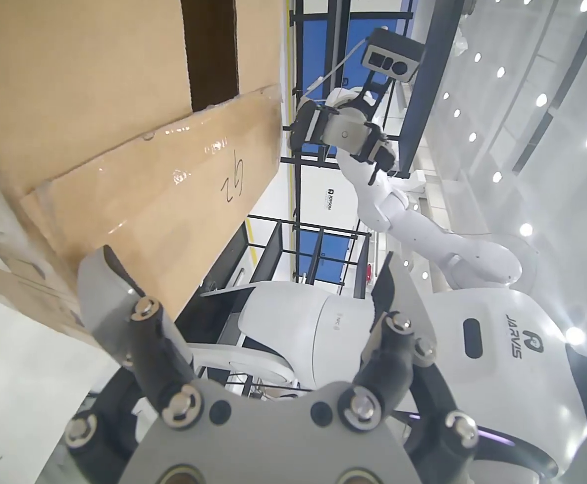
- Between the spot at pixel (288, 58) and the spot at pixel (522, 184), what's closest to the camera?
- The spot at pixel (288, 58)
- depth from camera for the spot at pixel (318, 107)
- 0.29 m
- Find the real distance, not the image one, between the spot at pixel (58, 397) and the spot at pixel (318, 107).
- 0.45 m
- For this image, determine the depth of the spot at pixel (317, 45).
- 2.32 m
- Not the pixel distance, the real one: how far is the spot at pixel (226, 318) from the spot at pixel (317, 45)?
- 2.73 m
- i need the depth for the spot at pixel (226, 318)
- 0.81 m
